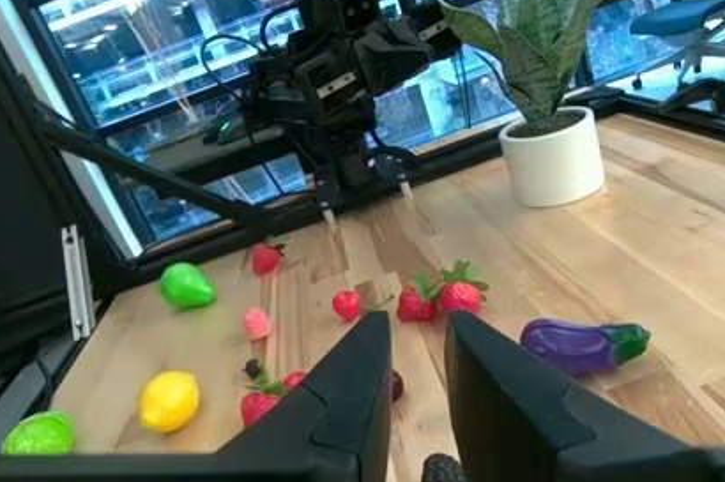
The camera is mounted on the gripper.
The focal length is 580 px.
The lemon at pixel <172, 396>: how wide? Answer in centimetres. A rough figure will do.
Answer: 4 cm
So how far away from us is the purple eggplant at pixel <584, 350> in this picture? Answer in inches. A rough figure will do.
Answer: 13 in
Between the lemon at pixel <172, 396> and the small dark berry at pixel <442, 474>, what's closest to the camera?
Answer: The small dark berry
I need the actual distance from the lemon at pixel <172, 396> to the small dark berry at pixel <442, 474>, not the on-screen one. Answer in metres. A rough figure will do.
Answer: 0.22 m
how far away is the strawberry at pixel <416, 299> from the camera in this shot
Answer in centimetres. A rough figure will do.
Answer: 46 cm
